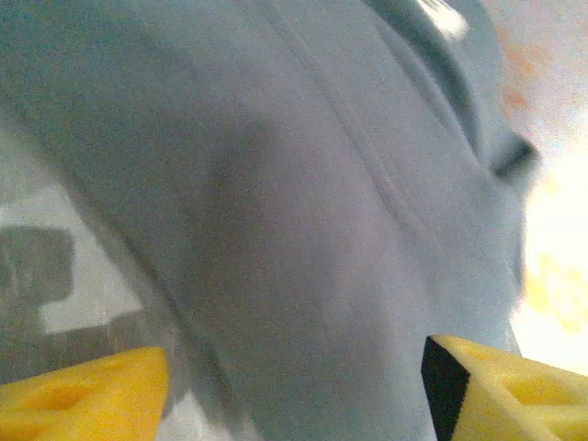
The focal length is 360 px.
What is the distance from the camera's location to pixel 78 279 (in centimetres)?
9.8

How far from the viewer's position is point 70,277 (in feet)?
0.319

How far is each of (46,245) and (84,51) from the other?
0.184 ft

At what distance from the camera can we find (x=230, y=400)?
0.398 feet

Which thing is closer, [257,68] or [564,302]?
[257,68]

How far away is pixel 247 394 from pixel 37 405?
0.069 meters

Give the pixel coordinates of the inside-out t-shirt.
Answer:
[302,212]

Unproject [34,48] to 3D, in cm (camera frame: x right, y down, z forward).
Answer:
(-6.9, -4.7, 9.7)

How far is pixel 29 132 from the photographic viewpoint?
0.311 feet

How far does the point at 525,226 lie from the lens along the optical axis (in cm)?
21.6

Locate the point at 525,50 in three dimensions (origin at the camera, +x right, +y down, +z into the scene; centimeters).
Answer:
(11.6, -8.4, 17.6)

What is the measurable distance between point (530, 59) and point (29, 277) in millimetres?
226

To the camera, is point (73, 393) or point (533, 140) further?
point (533, 140)

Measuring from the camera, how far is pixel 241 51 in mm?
132

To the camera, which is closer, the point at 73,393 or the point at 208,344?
the point at 73,393

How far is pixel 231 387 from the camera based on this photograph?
0.121 metres

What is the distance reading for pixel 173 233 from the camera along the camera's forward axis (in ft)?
0.377

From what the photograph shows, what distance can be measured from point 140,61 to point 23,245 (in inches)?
2.53
